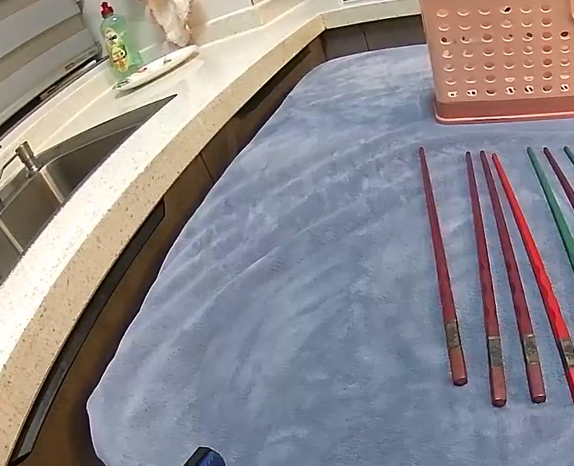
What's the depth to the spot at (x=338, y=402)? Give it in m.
0.226
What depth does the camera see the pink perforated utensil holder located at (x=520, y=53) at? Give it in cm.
35.1
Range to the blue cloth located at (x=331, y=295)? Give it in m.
0.287
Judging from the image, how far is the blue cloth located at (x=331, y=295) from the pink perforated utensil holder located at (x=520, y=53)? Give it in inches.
11.2
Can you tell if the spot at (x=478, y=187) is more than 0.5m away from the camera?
No
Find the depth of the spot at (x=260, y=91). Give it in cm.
66.0
